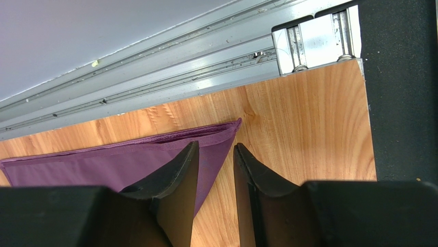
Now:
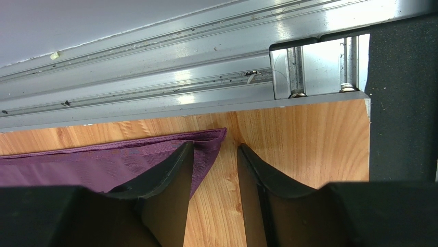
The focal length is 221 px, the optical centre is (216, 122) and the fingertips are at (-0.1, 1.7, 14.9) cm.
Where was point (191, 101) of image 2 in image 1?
[208, 85]
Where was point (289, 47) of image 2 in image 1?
[289, 28]
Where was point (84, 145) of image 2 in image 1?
[120, 140]
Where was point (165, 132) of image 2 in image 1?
[185, 113]
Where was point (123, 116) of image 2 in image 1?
[150, 105]
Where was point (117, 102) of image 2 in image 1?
[145, 94]
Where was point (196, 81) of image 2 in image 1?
[211, 68]
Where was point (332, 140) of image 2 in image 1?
[332, 102]
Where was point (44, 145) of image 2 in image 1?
[87, 141]
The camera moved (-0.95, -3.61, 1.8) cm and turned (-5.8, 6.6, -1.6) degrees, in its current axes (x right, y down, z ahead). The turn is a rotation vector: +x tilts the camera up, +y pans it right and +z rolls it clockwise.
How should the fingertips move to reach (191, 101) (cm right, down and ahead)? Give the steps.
Same point in image 1: (208, 85)
Lens distortion: small
With the camera's turn undone = (208, 85) rotated by (5.8, -6.6, 1.6) degrees = (183, 60)
Disparity in y = 60 − 101 = -41 px
Pixels from centre = 60 − 122 = -62 px
Depth = (focal length × move down − pixels from centre × move ahead) / disparity = (221 × (-3.61) − (-62) × 1.8) / (-41) = (-797.81 − (-111.6)) / (-41) = -686.21 / (-41) = 16.7 cm
Right of the camera = (x − centre x) × depth / focal length = (191 − 216) × 16.7 / 221 = -1.9 cm
Down from the camera = (y − centre y) × depth / focal length = (101 − 122) × 16.7 / 221 = -1.6 cm
Offset = (right, down, depth) − fingertips = (-1.9, -1.6, 16.7) − (-0.1, 1.7, 14.9) = (-1.8, -3.3, 1.8) cm
Between the fingers? no
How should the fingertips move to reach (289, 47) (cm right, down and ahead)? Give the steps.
Same point in image 1: (289, 28)
Lens distortion: small
With the camera's turn undone = (289, 28) rotated by (5.8, -6.6, 1.6) degrees = (267, 6)
Disparity in y = 6 − 47 = -41 px
Pixels from centre = 6 − 122 = -116 px
Depth = (focal length × move down − pixels from centre × move ahead) / disparity = (221 × (-3.61) − (-116) × 1.8) / (-41) = (-797.81 − (-208.8)) / (-41) = -589.01 / (-41) = 14.4 cm
Right of the camera = (x − centre x) × depth / focal length = (289 − 216) × 14.4 / 221 = 4.8 cm
Down from the camera = (y − centre y) × depth / focal length = (47 − 122) × 14.4 / 221 = -4.9 cm
Offset = (right, down, depth) − fingertips = (4.8, -4.9, 14.4) − (-0.1, 1.7, 14.9) = (4.9, -6.6, -0.5) cm
Between the fingers? no
